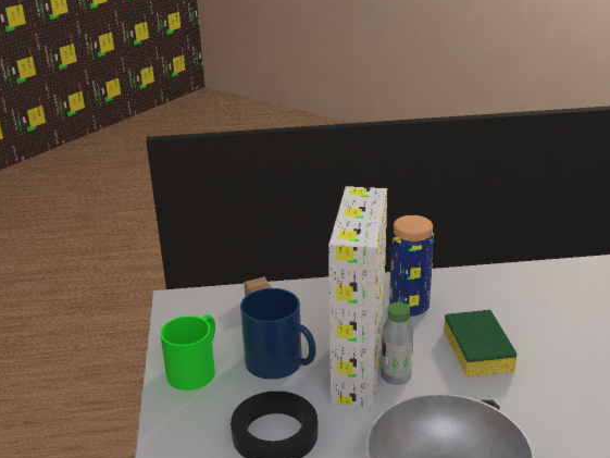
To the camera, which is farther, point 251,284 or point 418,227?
point 251,284

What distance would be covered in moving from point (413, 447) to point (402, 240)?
0.32 metres

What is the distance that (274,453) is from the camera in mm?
973

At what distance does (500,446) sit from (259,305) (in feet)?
1.29

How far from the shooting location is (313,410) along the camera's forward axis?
1.03 m

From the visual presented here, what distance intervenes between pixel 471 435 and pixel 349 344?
7.51 inches

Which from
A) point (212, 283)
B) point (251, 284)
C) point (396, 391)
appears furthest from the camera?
point (212, 283)

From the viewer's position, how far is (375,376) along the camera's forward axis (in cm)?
108.6

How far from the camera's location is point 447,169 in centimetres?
159.4

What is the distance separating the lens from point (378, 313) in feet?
3.52

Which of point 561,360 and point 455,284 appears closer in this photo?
point 561,360

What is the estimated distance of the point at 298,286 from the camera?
133.6cm

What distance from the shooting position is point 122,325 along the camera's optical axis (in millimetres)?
2743

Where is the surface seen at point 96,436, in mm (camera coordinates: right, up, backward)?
(-605, -602, -2270)

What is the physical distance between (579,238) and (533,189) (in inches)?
6.77

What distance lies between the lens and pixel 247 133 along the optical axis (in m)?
1.51

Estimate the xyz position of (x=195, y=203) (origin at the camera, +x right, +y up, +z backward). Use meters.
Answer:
(-0.219, 0.050, -1.571)
